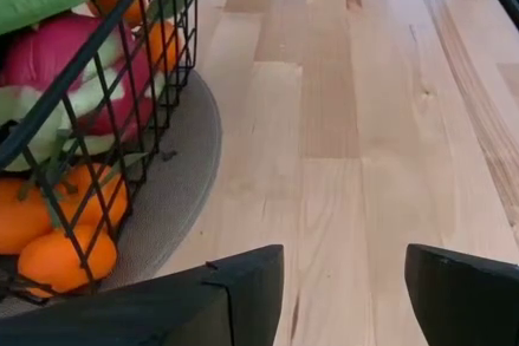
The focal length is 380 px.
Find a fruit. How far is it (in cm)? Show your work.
Pixel: (4, 221)
Endpoints: (5, 178), (5, 254)
Size in the image = 254 − 178 = 76 px
Real size ≈ 4.2 cm
Depth = focal length × real size ÷ size in the image = 380 × 4.2 ÷ 76 = 21.0 cm
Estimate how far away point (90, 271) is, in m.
0.206
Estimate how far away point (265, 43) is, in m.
0.426
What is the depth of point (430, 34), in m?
0.452
